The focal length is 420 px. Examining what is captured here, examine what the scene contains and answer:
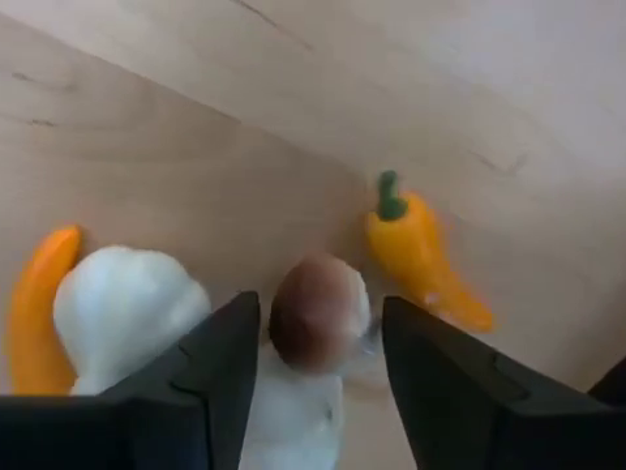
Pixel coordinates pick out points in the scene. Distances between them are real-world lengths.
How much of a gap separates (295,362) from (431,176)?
0.170 ft

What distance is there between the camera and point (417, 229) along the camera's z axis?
9.2 cm

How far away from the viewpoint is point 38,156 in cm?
8.7

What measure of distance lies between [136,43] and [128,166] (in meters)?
0.03

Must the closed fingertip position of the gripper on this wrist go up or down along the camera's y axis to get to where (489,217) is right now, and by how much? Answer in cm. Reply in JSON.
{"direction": "up", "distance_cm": 2.4}

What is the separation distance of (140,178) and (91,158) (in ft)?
0.04

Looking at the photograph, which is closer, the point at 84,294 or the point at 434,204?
the point at 84,294

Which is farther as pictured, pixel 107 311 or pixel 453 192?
pixel 453 192

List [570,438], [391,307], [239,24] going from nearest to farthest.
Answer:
[570,438] < [239,24] < [391,307]

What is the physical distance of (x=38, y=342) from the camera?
94mm

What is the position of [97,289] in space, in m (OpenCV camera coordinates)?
(-0.043, 0.011, 0.081)

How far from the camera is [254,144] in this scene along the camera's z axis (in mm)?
90

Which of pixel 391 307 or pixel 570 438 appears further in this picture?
pixel 391 307

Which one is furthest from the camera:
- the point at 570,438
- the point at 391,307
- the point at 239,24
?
the point at 391,307

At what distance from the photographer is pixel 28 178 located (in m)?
0.09

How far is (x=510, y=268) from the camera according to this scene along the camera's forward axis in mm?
113

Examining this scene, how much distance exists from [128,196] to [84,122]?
0.02m

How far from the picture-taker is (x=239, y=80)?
84 millimetres

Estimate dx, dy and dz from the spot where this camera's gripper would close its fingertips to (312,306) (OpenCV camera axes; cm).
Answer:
(-0.3, -0.4, -1.8)

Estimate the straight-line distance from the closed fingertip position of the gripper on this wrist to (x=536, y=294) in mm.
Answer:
58

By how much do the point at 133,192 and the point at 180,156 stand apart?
0.047 ft

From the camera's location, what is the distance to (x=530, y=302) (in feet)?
0.39

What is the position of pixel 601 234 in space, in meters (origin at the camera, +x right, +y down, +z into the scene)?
(0.072, 0.000, 0.110)

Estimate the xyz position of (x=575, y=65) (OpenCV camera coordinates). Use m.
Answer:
(0.053, -0.034, 0.089)

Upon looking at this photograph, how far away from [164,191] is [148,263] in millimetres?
17

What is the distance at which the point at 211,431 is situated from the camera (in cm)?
6.0

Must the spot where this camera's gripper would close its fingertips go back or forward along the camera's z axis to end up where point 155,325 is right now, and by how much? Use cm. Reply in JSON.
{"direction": "back", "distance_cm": 2.8}
